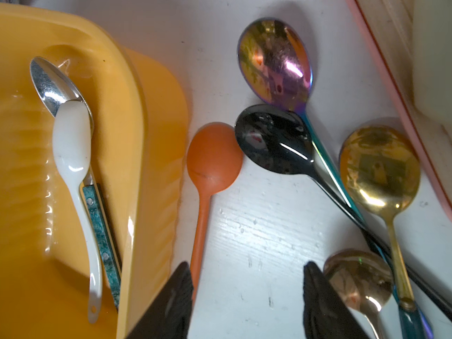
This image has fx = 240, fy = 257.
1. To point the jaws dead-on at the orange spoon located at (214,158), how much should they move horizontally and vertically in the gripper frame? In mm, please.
left: 20 and up: 7
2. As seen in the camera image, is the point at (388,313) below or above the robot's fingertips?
below
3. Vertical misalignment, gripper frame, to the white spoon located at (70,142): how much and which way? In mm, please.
up: 5
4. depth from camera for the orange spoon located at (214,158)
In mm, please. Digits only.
158
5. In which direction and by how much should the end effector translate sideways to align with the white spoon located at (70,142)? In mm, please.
left: 134
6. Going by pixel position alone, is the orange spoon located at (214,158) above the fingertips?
yes
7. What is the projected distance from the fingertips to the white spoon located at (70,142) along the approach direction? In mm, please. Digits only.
98
